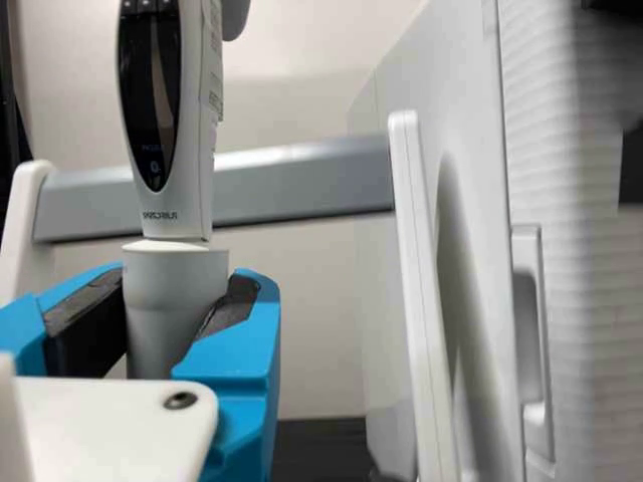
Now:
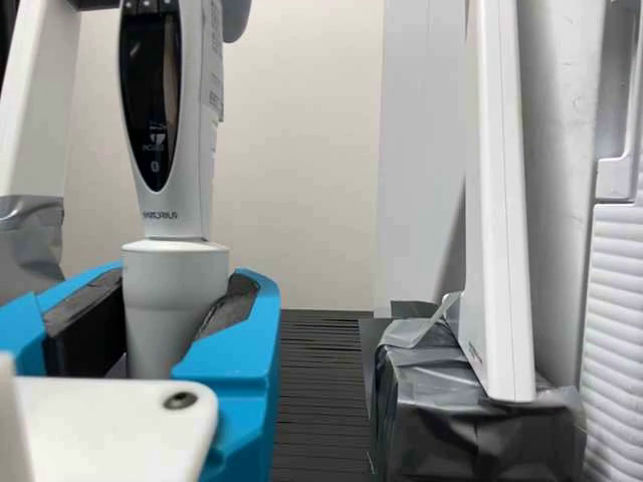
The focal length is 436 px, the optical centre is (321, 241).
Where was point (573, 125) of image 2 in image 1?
[500, 360]
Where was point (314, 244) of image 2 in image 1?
[313, 336]
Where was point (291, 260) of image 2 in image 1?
[291, 354]
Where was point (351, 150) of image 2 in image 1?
[340, 242]
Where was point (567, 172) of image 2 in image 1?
[501, 402]
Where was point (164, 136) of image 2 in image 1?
moved
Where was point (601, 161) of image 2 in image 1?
[525, 410]
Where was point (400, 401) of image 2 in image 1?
out of view
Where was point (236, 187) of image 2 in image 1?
hidden
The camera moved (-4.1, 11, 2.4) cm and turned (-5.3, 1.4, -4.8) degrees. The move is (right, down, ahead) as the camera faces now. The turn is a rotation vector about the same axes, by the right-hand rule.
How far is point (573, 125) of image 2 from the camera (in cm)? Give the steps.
Same point in image 1: (500, 360)
Lens distortion: small
Without the rotation = (500, 360) rotated by (5.3, -1.4, 4.8) degrees = (475, 330)
Parallax in y = 330 − 125 = 205 px
Pixels from centre = 330 − 241 = 89 px
Depth = (focal length × move down − pixels from centre × move ahead) / parallax = (436 × 11 − 89 × 2.4) / 205 = (4796 − 213.6) / 205 = 4582.4 / 205 = 22.4 cm
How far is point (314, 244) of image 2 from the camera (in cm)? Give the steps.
Same point in image 1: (313, 336)
Lens distortion: small
Without the rotation = (313, 336) rotated by (5.3, -1.4, 4.8) degrees = (296, 293)
Parallax in y = 293 − 244 = 49 px
Pixels from centre = 293 − 241 = 52 px
Depth = (focal length × move down − pixels from centre × move ahead) / parallax = (436 × 11 − 52 × 2.4) / 49 = (4796 − 124.8) / 49 = 4671.2 / 49 = 95.3 cm
